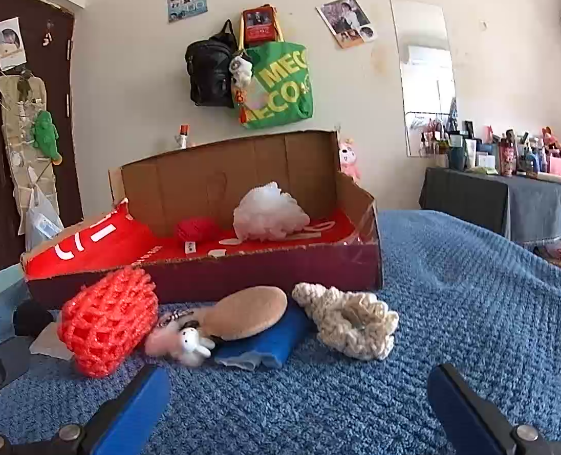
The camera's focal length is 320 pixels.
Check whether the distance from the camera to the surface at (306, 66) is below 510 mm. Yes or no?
no
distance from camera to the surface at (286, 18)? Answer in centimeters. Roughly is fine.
129
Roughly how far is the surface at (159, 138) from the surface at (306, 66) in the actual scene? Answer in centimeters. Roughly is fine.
77
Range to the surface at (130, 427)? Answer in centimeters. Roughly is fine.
7
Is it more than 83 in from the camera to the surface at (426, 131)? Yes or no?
no
